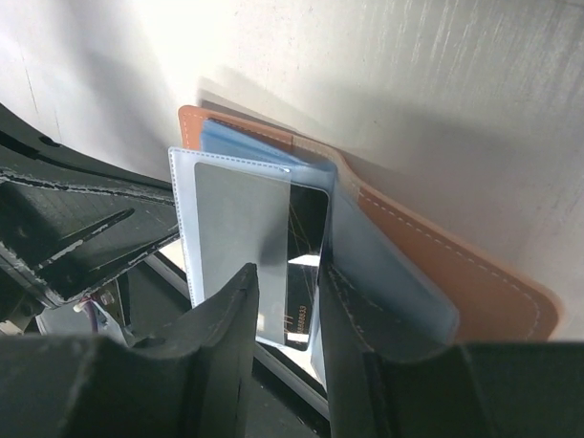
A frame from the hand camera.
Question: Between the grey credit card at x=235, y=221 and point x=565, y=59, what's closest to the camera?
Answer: point x=565, y=59

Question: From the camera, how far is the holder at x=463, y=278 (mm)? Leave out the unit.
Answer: 115

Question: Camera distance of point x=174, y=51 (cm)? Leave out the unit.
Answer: 17.6

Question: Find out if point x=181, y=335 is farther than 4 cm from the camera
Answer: Yes

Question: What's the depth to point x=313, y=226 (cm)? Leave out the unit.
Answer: 14.2

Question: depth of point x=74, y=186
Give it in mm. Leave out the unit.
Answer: 157

